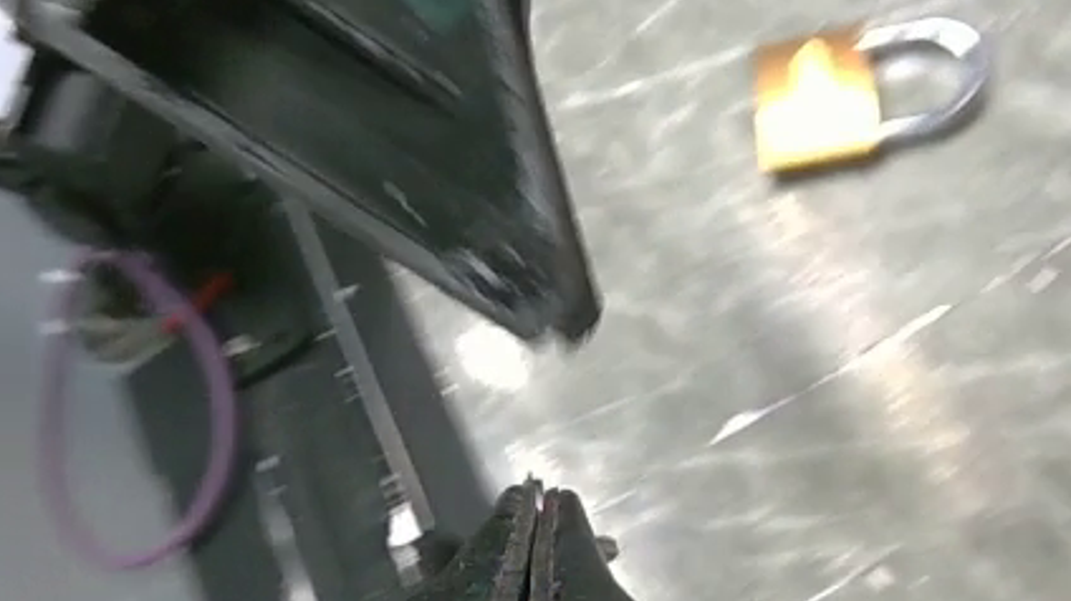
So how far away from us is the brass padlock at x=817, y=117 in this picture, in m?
0.45 m

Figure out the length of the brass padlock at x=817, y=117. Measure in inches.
4 in

